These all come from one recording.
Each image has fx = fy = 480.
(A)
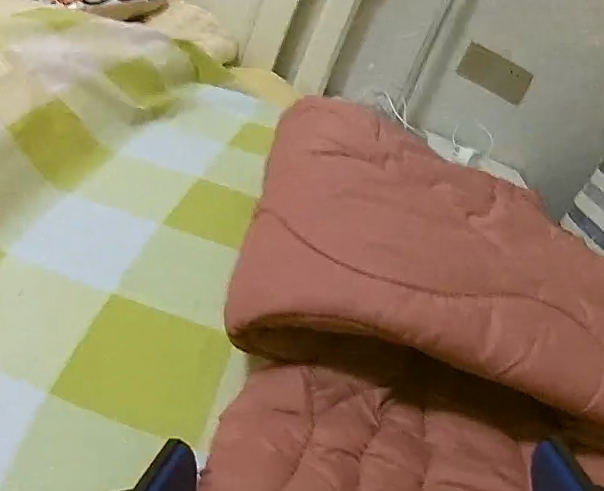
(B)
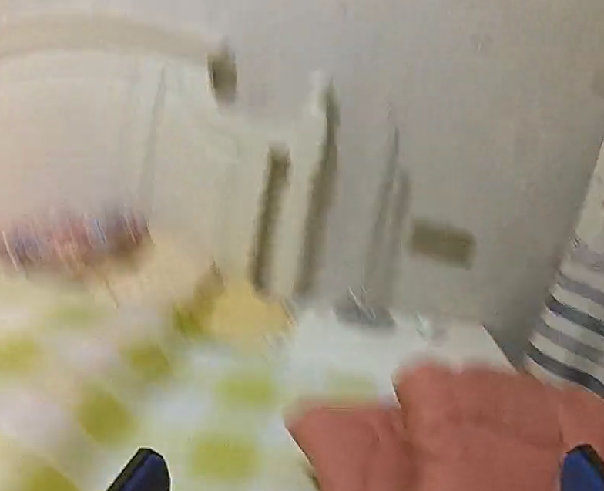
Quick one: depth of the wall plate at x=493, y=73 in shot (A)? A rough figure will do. Roughly 102cm.
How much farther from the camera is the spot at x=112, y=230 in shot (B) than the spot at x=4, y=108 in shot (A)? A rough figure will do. 83cm.
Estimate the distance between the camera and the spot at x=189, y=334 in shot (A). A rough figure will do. Roughly 17cm.
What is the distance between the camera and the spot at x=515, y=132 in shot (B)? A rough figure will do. Roughly 114cm.
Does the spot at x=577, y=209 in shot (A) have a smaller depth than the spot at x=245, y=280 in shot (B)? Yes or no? Yes.
